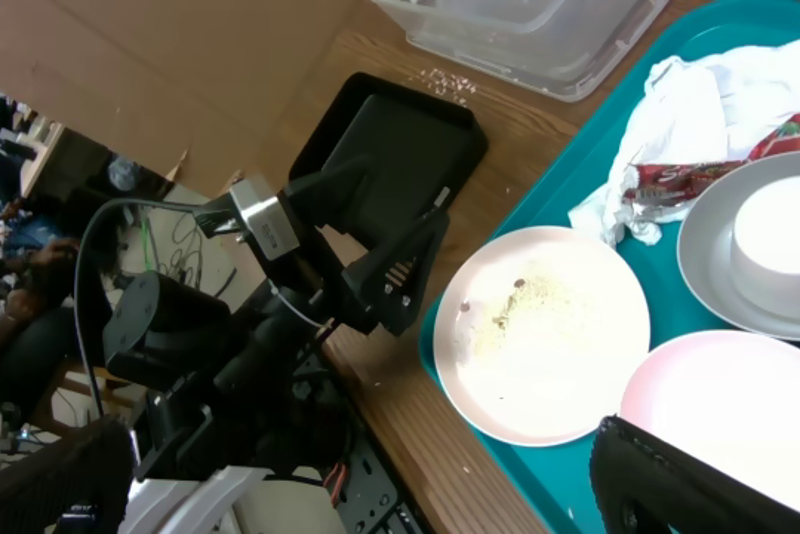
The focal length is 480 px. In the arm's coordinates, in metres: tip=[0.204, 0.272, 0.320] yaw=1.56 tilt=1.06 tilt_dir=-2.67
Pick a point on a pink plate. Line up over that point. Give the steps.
Pink plate: pixel (731, 393)
Going straight down, the gripper lands at: (668, 483)
Offset right in the image: about 0.048 m
Offset up in the image: about 0.053 m
Image right, in the arm's axes = (cos(yaw), sin(yaw)) = (cos(1.56), sin(1.56)) = (0.011, 1.000)
Image up, in the arm's axes = (-sin(yaw), cos(yaw)) = (-1.000, 0.011)
Move = offset right * image right + offset up * image up = 0.048 * (0.011, 1.000) + 0.053 * (-1.000, 0.011) = (-0.052, 0.049) m
Target = tip + move = (0.204, 0.272) + (-0.052, 0.049) = (0.152, 0.321) m
Length of the move = sqrt((-0.052)^2 + 0.049^2) = 0.071 m
Lined up before moving (within 0.02 m)? 0.071 >= 0.02, so no
